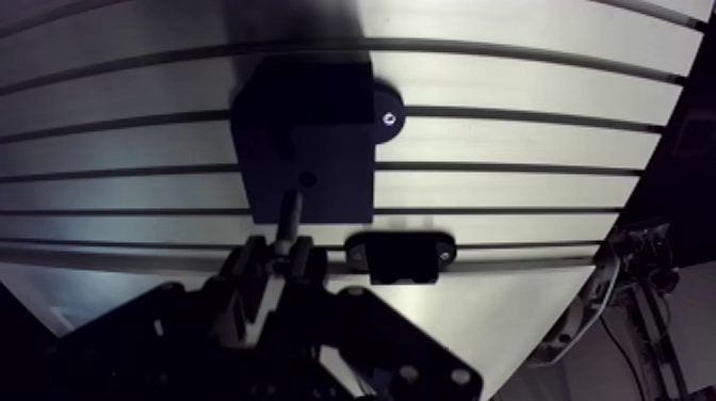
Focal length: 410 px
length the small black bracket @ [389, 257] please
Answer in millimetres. 102
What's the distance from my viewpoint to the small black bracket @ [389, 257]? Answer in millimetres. 365
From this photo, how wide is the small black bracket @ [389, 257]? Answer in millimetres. 43
